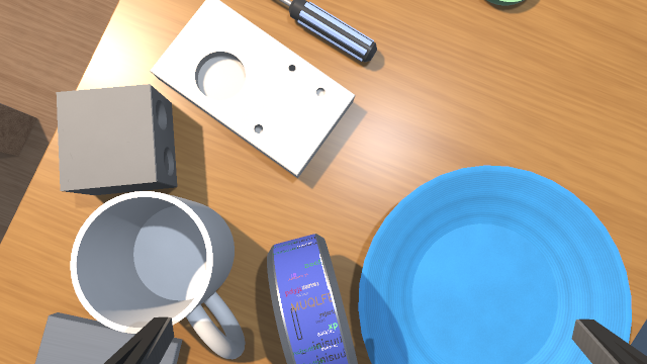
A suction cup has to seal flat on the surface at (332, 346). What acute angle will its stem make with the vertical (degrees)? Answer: 18
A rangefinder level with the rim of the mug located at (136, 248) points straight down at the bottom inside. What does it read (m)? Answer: 0.066
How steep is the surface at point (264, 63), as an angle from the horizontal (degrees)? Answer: 0
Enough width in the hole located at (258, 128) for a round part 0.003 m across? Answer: Yes
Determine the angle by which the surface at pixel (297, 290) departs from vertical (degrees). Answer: 64
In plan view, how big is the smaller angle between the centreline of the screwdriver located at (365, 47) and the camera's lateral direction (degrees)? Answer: 32
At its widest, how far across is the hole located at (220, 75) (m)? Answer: 0.035
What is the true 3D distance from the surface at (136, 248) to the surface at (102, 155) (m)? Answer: 0.069
